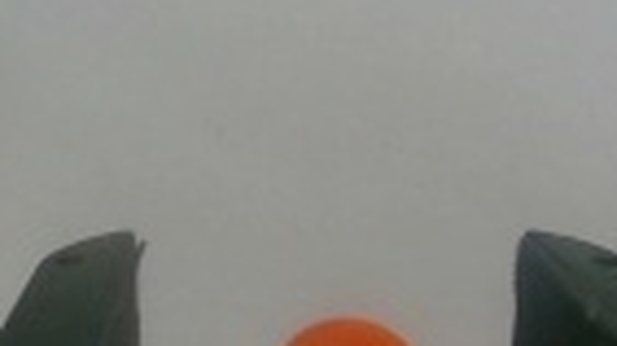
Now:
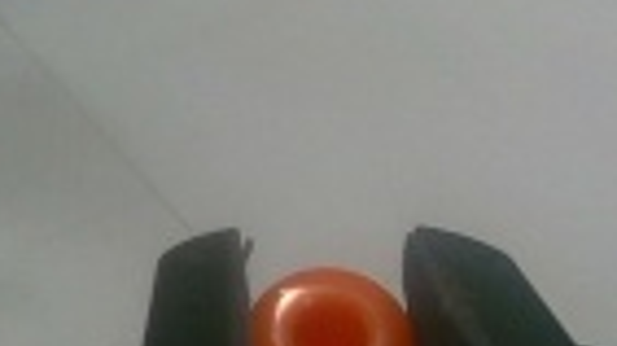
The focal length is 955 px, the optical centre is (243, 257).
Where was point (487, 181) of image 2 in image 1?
out of view
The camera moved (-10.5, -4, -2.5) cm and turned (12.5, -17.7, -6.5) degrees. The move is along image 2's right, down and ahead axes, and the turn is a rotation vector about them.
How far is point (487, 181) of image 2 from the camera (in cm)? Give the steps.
Same point in image 1: out of view, so can't triangulate
Depth ≈ 30.2 cm
